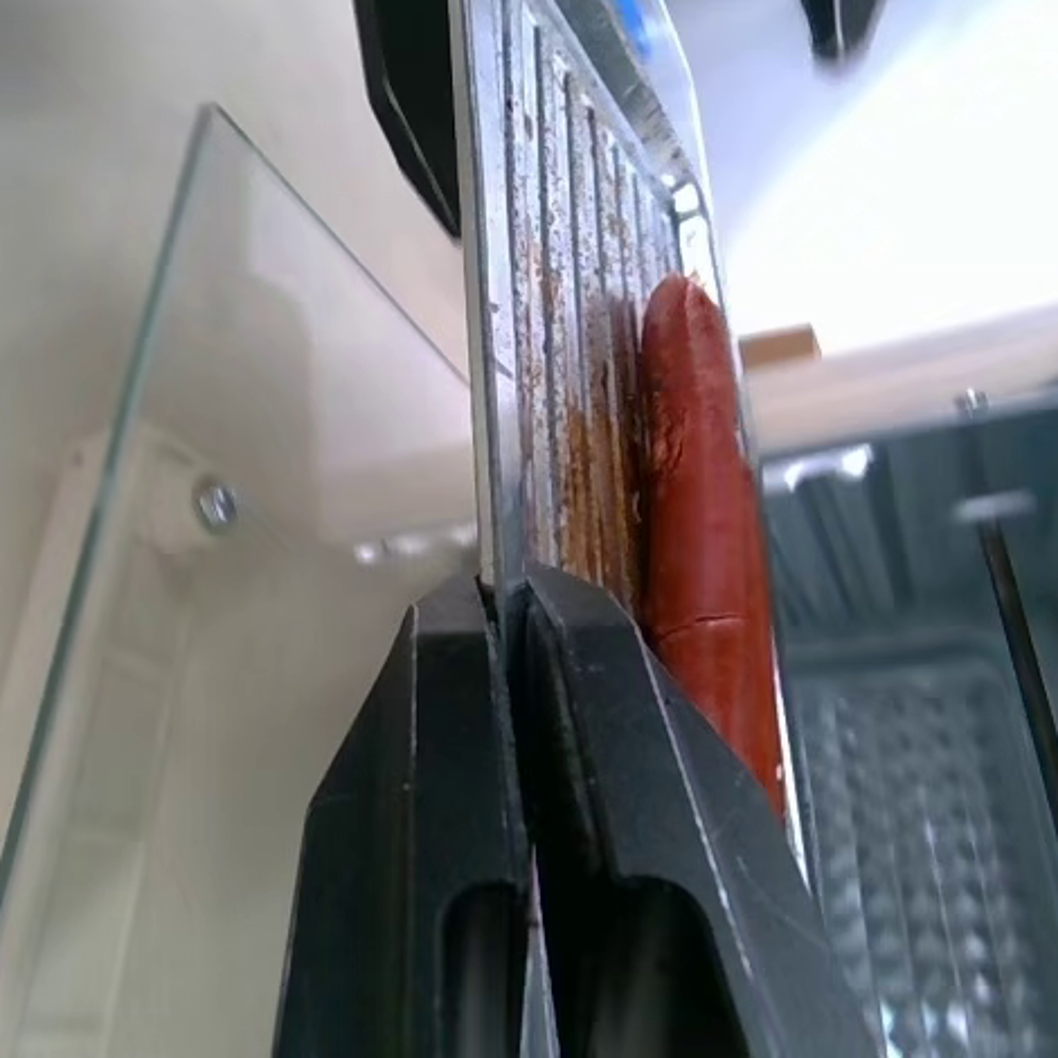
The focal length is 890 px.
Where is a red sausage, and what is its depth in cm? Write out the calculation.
Position in the image: (703, 602)
Opposite edges: (648, 550), (760, 540)
Size in the image = √((760 − 648)² + (550 − 540)²) = 112 px
True size ≈ 1.8 cm
Depth = focal length × true size ÷ size in the image = 890 × 1.8 ÷ 112 = 14.3 cm
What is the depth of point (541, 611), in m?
0.081
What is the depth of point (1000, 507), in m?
0.260
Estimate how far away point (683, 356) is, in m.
0.156
